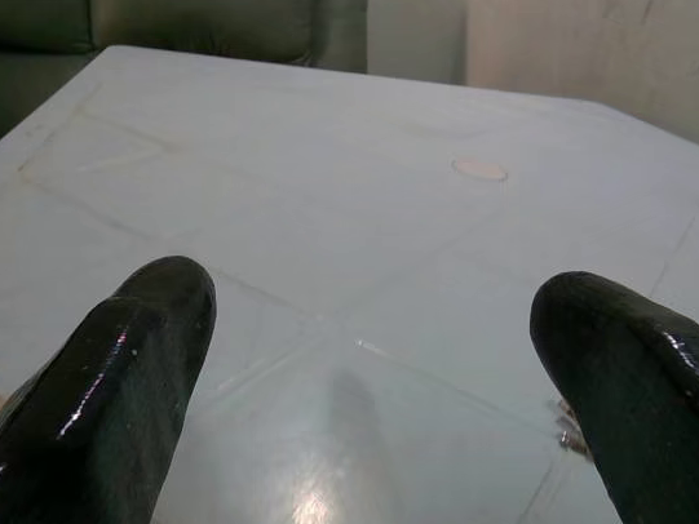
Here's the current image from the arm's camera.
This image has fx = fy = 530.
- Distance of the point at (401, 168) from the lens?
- 0.455 m
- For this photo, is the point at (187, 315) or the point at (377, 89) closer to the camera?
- The point at (187, 315)
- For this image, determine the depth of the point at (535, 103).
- 0.789 m
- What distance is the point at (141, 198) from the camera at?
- 0.334 m
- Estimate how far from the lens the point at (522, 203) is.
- 0.424 m
